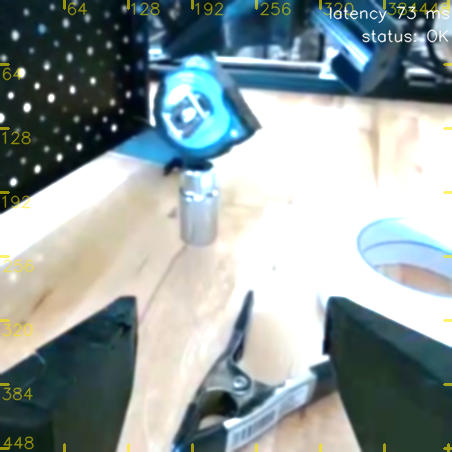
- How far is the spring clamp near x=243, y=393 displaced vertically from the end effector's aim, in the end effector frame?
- Around 7.5 cm down, I think.
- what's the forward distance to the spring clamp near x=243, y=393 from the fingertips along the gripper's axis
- Around 6.7 cm forward.
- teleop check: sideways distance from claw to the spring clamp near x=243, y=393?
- About 1.0 cm to the right.
